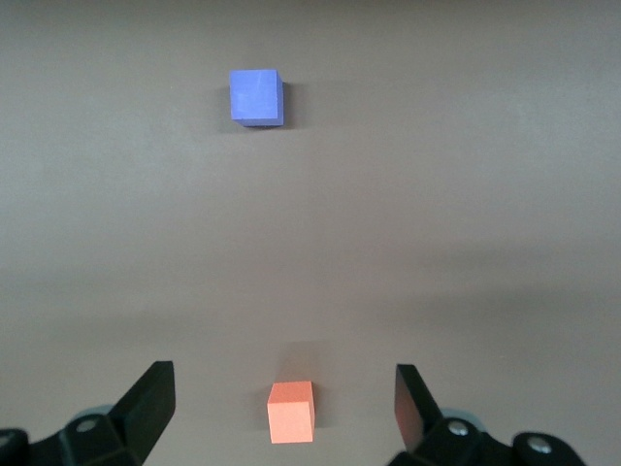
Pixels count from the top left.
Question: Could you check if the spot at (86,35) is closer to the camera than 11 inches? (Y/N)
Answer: N

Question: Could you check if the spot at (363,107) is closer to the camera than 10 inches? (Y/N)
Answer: N

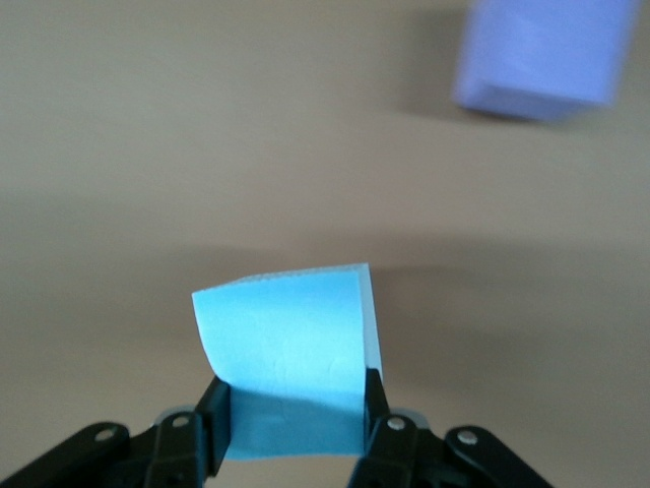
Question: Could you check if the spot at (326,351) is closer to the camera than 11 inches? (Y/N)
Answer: Y

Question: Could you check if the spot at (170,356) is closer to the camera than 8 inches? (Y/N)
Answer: N

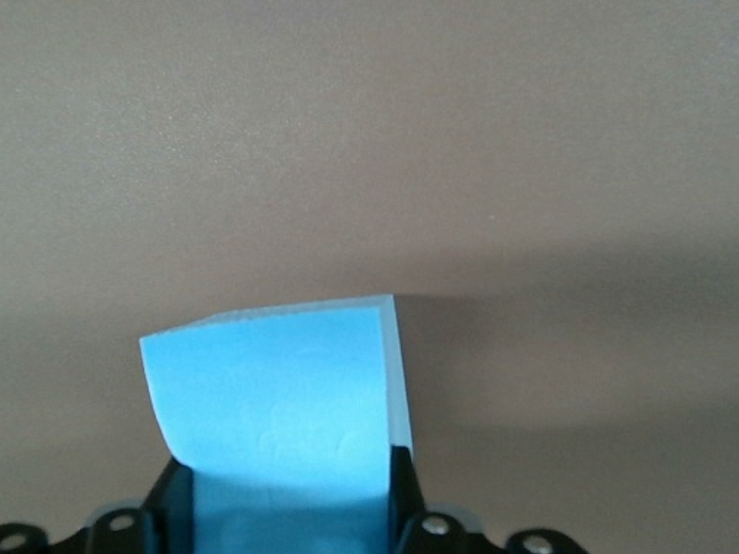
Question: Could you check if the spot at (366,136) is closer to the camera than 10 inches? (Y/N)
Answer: Y

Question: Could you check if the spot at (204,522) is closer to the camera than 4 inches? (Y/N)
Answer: N

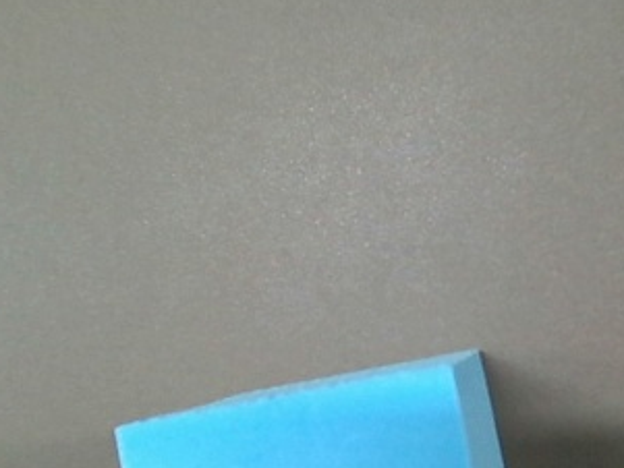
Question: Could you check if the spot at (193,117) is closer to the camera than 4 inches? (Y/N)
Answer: N

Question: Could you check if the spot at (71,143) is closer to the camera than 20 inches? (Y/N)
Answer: Y

